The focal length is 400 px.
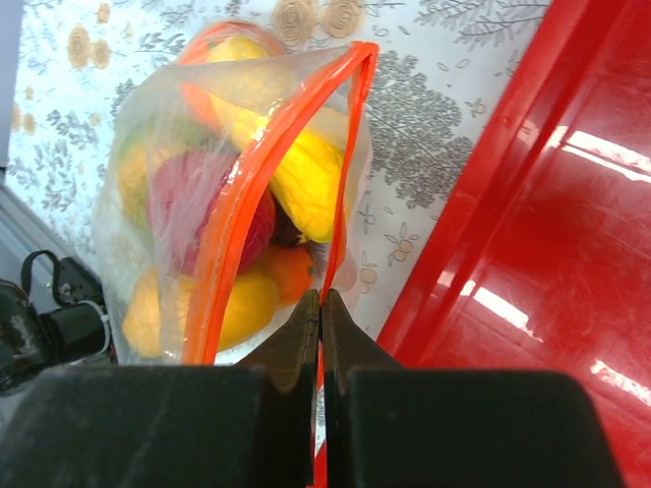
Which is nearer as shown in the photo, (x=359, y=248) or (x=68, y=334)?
(x=359, y=248)

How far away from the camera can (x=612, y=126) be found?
20.6 cm

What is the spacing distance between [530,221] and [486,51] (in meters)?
0.103

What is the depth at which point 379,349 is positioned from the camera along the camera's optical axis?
0.295ft

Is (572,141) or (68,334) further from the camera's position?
(68,334)

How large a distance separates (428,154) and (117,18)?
0.342m

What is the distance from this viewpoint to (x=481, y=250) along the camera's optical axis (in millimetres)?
245

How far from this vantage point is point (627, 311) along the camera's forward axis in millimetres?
215

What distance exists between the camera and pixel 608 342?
22.2cm

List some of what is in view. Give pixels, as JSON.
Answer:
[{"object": "zipper", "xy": [229, 229]}, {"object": "food", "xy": [305, 173]}]

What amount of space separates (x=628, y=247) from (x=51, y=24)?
0.579m

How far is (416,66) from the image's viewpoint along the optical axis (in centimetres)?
25.4

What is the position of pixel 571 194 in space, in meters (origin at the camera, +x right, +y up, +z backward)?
(0.136, 0.030, -0.220)

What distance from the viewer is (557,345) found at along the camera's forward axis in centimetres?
23.5

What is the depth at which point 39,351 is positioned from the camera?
378 millimetres

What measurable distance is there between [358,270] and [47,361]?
12.64 inches

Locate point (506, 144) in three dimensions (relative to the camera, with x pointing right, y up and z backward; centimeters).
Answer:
(7.6, 4.4, -16.8)

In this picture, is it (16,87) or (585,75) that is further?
(16,87)
